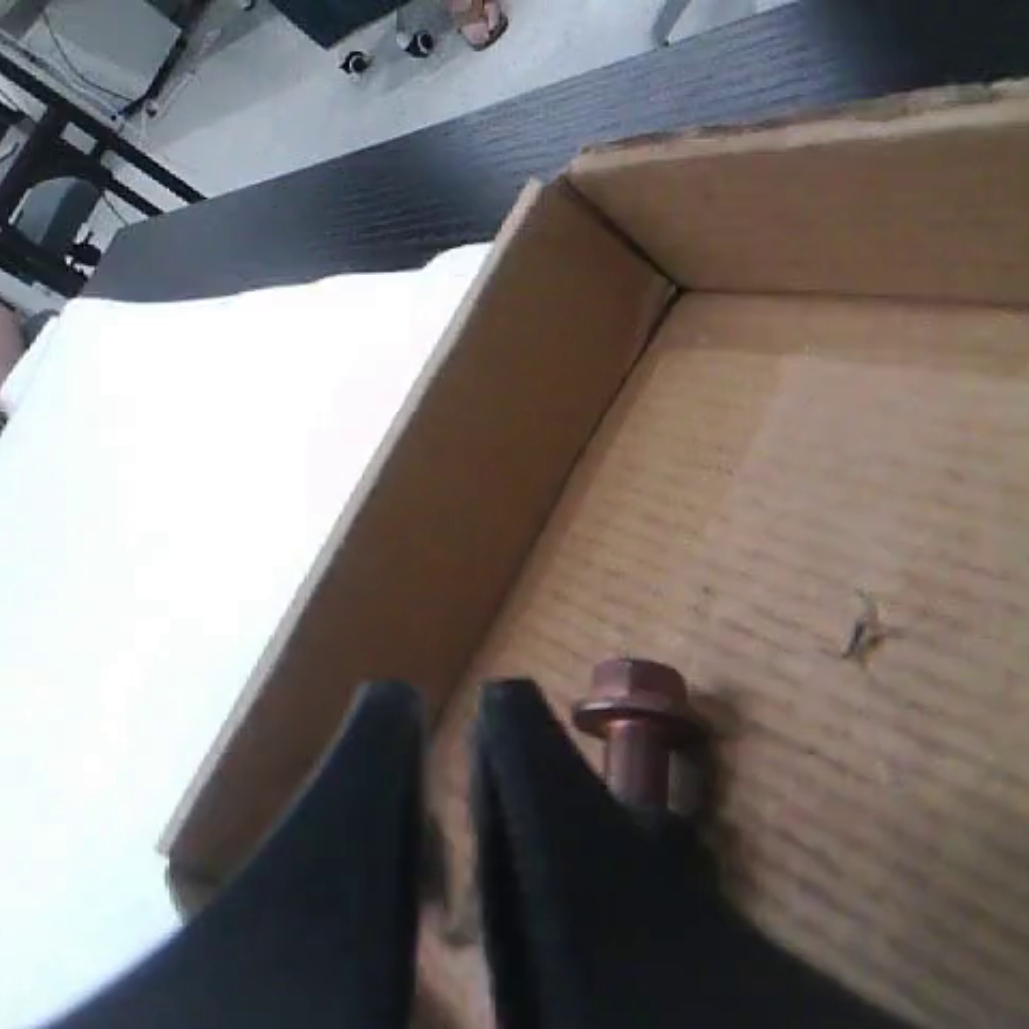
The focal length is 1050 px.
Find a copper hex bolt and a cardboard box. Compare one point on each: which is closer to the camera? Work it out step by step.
Copper hex bolt: pixel (637, 708), depth ≈ 15.6 cm
Cardboard box: pixel (766, 376), depth ≈ 19.4 cm
Comparison: 15.6 < 19.4
Closer: copper hex bolt
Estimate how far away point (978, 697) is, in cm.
14.0
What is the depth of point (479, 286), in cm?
20.8
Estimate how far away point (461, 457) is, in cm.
21.0
